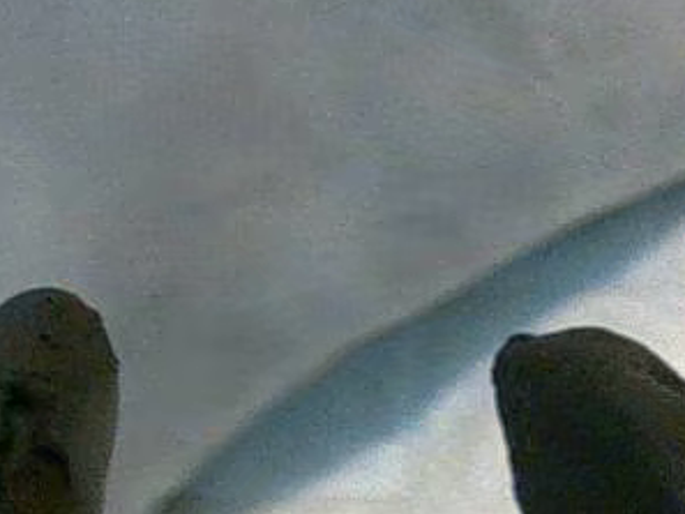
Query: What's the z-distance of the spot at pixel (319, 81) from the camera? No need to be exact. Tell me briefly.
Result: I'd estimate 29 cm.
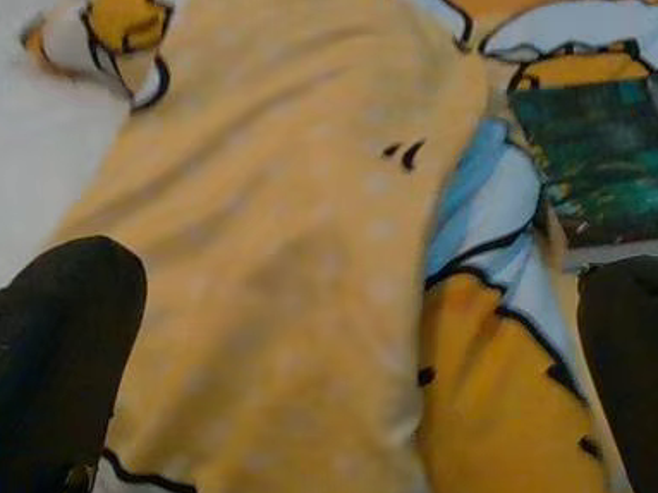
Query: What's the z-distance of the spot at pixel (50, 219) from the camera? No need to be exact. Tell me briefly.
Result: I'd estimate 42 cm.
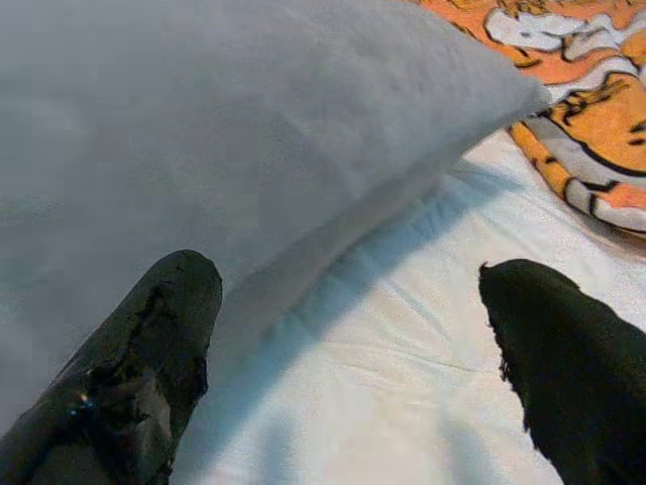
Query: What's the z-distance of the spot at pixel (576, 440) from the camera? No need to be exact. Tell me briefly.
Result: I'd estimate 7 cm.
